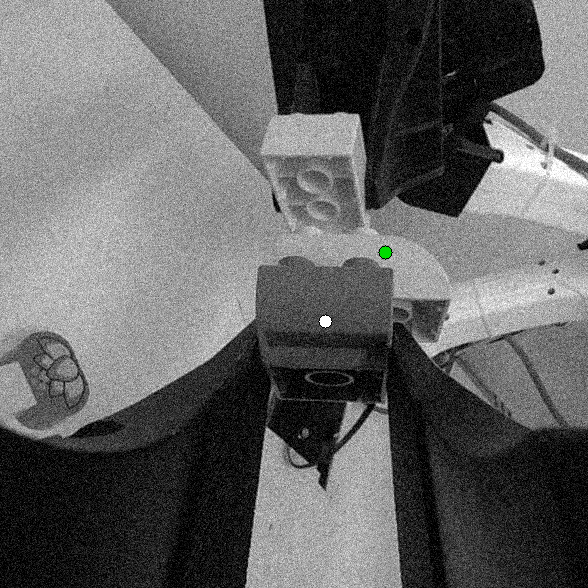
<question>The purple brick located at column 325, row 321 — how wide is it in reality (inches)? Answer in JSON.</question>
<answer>{"estimate_in": 1.2}</answer>
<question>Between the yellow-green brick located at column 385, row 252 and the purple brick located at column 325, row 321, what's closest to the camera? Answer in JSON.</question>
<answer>{"estimate": "purple brick"}</answer>
